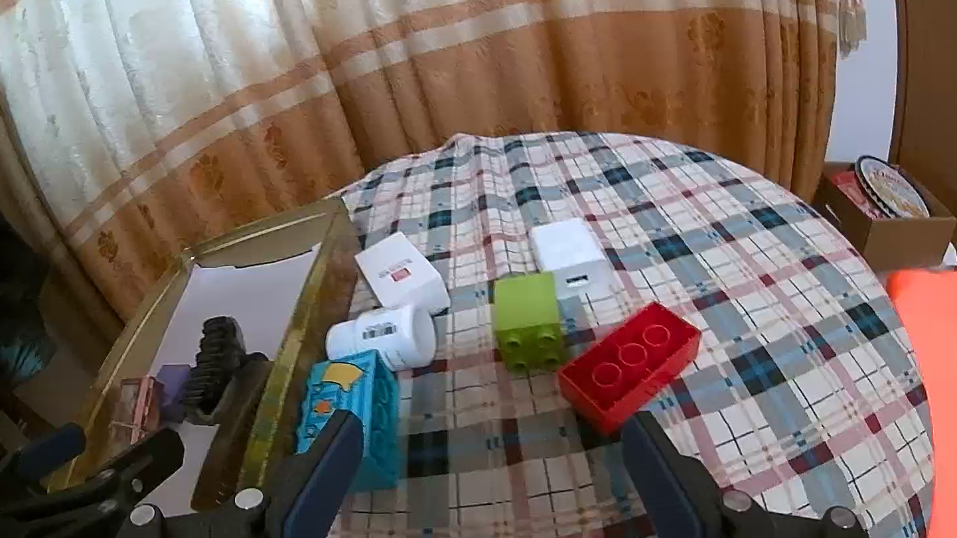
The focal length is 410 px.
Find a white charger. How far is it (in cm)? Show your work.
Position in the image: (569, 258)
Endpoints: (540, 270), (603, 252)
Size in the image = √((603 − 540)² + (270 − 252)²) = 66 px
Actual size ≈ 3.9 cm
Distance = focal length × actual size ÷ size in the image = 410 × 3.9 ÷ 66 = 24.2 cm
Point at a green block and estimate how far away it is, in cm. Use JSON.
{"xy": [529, 321], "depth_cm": 19.0}
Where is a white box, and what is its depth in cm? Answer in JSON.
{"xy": [403, 274], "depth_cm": 25.2}
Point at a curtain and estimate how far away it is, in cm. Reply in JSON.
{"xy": [420, 16], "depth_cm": 46.6}
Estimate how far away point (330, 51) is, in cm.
50.3
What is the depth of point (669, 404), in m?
0.17
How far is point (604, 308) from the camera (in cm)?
22.4
